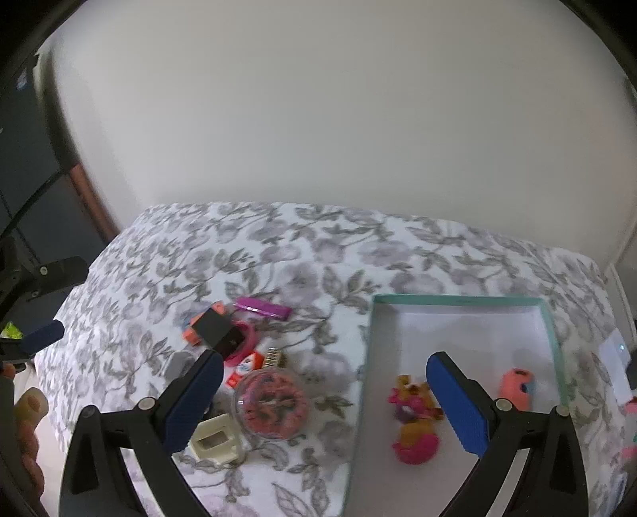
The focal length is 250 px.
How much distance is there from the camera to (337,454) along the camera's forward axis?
18.5 centimetres

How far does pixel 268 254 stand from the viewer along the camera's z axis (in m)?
0.384

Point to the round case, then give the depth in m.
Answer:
[270, 401], 0.190 m

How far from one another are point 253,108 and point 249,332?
1.326 ft

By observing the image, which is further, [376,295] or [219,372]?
[376,295]

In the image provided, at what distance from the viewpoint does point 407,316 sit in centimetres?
26.9

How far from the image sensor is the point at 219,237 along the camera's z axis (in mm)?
442

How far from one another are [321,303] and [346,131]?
0.938 feet

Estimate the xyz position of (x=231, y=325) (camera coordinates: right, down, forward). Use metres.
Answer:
(-0.097, 0.049, 0.247)

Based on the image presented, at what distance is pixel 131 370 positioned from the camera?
266mm

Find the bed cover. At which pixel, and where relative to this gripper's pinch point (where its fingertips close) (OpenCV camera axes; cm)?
(319,258), offset (-0.6, -6.8, 22.8)

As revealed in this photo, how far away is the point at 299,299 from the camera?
0.313 m

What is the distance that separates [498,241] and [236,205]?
53.4 cm

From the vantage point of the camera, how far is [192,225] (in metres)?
0.499

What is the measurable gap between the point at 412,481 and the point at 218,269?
39.3 cm

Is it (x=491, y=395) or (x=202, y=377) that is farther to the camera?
(x=491, y=395)

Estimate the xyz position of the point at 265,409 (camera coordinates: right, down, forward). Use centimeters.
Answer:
(-4.9, 11.0, 18.4)

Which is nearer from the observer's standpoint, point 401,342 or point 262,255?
point 401,342

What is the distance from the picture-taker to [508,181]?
293mm

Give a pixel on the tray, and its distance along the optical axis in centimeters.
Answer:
[457, 317], 25.5 centimeters
